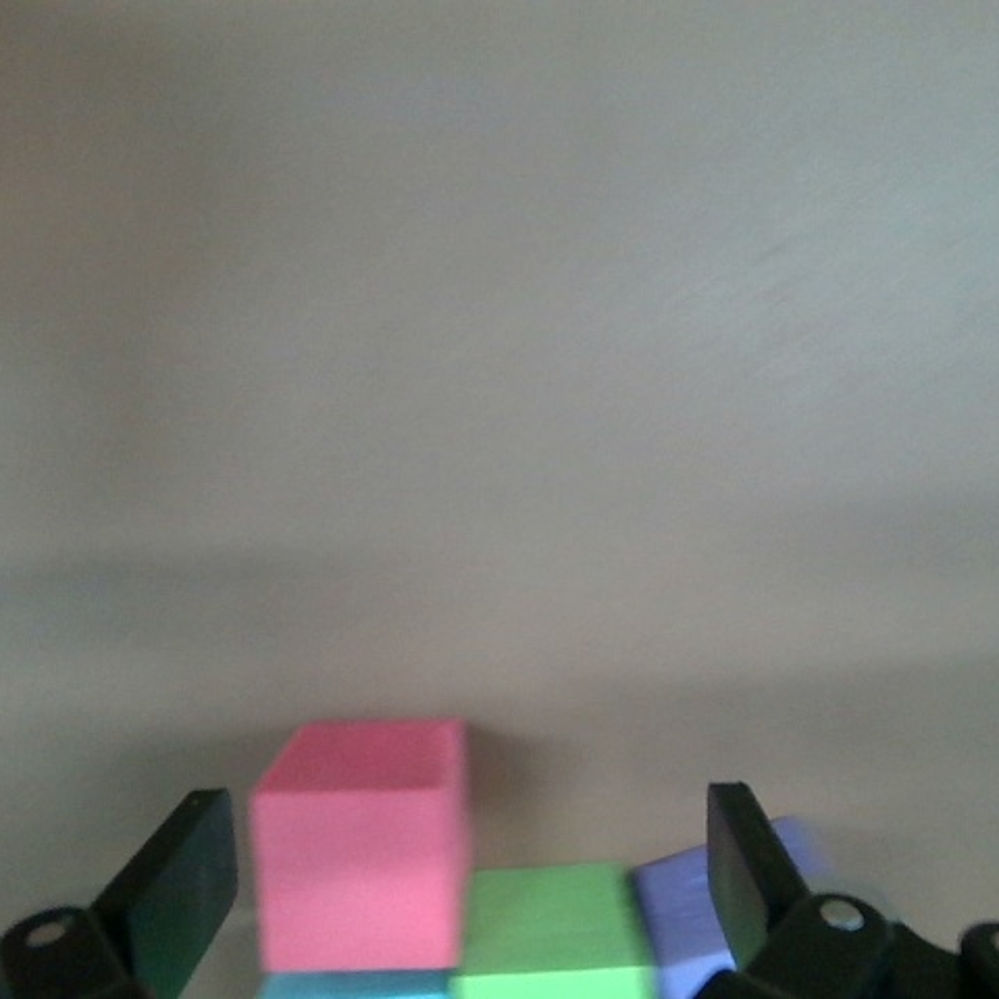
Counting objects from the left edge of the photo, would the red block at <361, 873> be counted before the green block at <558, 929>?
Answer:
Yes
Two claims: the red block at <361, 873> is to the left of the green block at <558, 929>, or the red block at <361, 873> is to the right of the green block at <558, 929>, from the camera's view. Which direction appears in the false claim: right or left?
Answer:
Right
